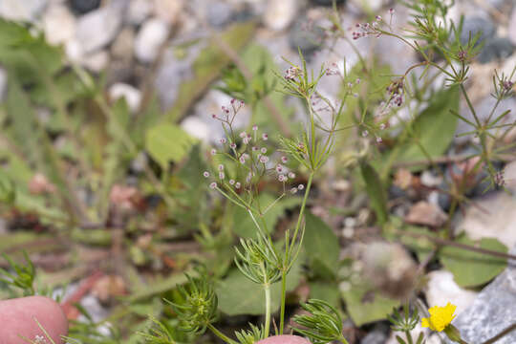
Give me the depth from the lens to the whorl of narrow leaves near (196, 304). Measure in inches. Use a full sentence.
In this image, the depth of the whorl of narrow leaves near (196, 304) is roughly 6.2in.

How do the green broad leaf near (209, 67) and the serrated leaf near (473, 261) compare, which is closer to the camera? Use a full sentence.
The green broad leaf near (209, 67) and the serrated leaf near (473, 261) differ in depth, and the closer of them is the serrated leaf.

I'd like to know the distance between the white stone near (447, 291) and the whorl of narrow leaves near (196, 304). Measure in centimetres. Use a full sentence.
From the white stone near (447, 291) to the whorl of narrow leaves near (196, 304) it is 7.2cm.

